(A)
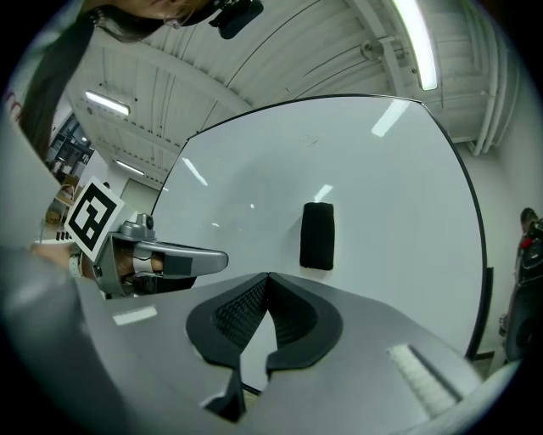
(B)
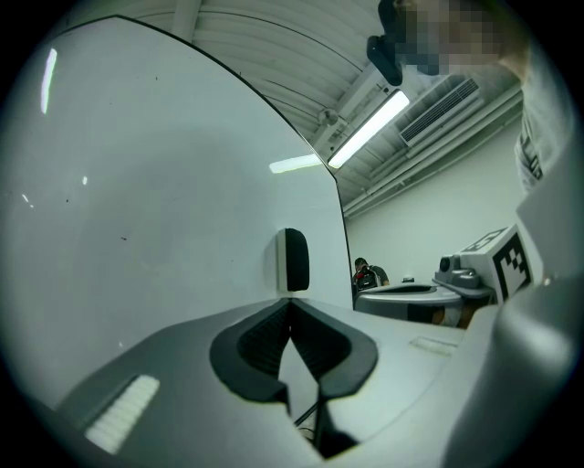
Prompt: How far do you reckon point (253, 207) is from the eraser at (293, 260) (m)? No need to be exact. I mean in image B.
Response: 0.11

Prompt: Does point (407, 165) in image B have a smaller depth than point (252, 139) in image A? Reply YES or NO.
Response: NO

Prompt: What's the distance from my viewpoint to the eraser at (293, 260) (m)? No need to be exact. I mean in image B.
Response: 0.23

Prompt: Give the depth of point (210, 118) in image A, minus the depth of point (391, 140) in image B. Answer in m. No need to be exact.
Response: 0.34

